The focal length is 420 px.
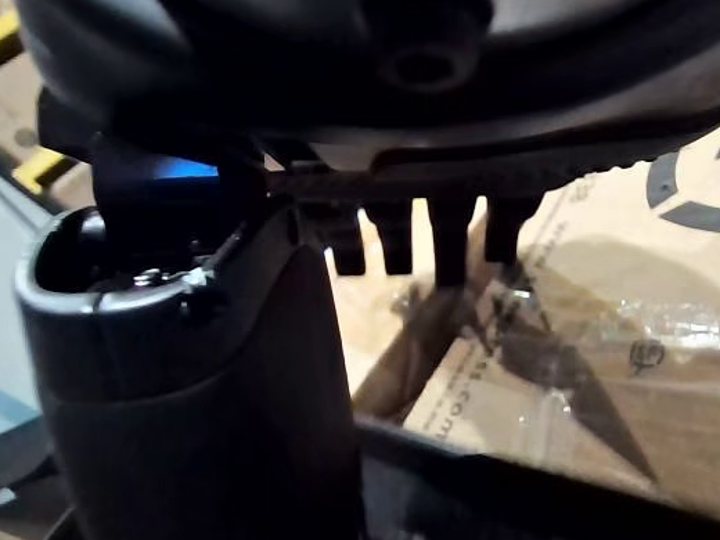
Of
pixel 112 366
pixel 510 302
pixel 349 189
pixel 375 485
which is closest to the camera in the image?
pixel 112 366

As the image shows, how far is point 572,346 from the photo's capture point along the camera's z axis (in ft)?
0.403

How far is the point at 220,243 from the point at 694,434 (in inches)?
4.25

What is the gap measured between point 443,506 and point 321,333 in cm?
4.9

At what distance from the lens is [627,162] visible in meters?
0.065

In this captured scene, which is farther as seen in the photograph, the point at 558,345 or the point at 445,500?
the point at 558,345

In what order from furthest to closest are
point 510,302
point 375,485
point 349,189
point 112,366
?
1. point 510,302
2. point 375,485
3. point 349,189
4. point 112,366

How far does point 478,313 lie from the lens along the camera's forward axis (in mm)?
145

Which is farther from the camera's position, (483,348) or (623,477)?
(483,348)

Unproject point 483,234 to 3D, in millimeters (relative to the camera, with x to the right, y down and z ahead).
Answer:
(51, -14, 169)

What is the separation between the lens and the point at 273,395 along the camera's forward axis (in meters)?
0.062

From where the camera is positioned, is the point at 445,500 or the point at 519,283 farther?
the point at 519,283

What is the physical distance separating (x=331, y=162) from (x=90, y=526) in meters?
0.063

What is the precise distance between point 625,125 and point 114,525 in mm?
92

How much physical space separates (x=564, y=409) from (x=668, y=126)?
77mm

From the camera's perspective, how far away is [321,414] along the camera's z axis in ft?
0.246

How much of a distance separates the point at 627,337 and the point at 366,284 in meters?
0.108

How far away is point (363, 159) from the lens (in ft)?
0.212

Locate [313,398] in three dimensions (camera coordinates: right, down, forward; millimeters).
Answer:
(-8, 22, 72)

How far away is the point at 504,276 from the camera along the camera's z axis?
0.515 feet

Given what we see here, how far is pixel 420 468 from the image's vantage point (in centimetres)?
10.0

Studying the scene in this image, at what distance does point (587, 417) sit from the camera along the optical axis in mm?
105

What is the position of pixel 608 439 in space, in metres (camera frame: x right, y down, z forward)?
(0.061, 0.041, 0.099)
